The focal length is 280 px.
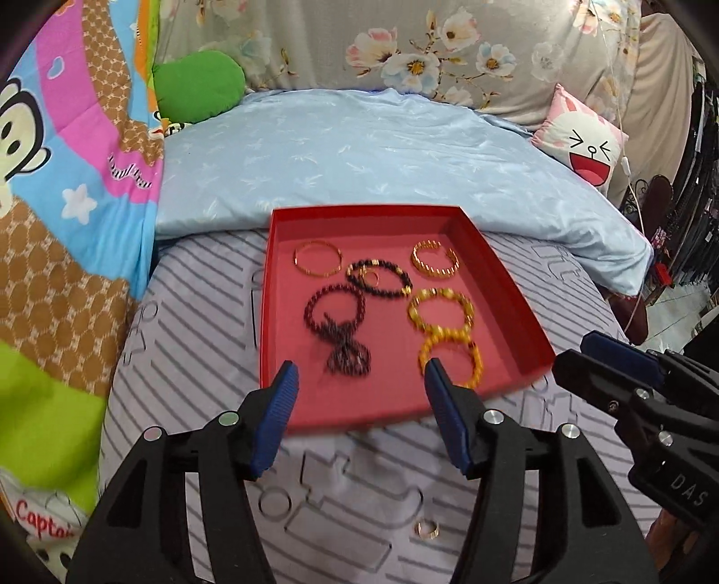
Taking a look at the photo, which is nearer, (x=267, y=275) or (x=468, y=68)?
(x=267, y=275)

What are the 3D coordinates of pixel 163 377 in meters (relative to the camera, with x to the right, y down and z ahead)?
(-0.183, 0.080, 0.202)

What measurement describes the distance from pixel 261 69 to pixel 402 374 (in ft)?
3.473

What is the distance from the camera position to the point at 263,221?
323 mm

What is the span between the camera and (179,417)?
7.15 inches

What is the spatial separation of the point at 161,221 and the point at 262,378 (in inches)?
11.19

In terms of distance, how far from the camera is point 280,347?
240mm

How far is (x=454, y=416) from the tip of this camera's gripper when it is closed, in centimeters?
6.0

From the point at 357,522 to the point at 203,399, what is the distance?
0.160 meters

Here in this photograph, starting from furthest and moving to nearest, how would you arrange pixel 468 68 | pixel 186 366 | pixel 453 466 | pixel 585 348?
pixel 468 68 → pixel 186 366 → pixel 453 466 → pixel 585 348

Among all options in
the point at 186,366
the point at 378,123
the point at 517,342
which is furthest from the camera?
the point at 378,123

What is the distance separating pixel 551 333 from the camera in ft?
0.892

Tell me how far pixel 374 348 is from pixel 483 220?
0.839 feet

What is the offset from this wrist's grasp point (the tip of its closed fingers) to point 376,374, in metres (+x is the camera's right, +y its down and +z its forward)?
(0.015, 0.037, 0.101)

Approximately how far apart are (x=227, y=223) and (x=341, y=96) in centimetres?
73.7

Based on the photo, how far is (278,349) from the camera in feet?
0.780

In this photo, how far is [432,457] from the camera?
18.5 centimetres

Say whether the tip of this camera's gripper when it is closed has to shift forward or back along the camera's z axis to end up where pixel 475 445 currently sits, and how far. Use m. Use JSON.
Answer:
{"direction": "back", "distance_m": 0.064}

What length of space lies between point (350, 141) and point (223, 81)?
57.4cm

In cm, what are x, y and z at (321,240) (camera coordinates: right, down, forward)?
(-4.7, -6.4, 33.8)

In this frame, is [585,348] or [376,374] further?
[376,374]

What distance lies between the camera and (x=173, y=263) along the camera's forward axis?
292 millimetres

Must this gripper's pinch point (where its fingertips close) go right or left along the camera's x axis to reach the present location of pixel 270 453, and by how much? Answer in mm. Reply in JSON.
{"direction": "left", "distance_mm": 29}

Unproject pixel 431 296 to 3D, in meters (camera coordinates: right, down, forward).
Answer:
(0.078, 0.005, 0.294)

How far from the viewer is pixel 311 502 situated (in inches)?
6.18

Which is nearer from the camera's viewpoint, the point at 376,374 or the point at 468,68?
the point at 376,374

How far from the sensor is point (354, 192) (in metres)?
0.362
